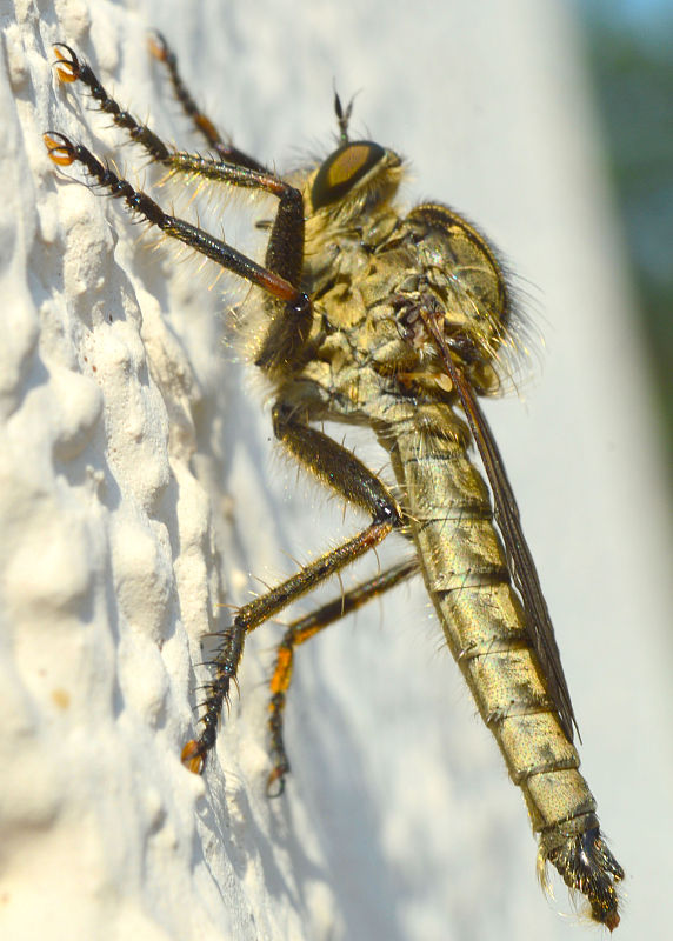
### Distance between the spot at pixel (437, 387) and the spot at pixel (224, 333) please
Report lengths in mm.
~6 mm

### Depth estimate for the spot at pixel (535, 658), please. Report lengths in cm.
~3.8 cm

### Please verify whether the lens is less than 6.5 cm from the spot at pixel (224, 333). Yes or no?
Yes

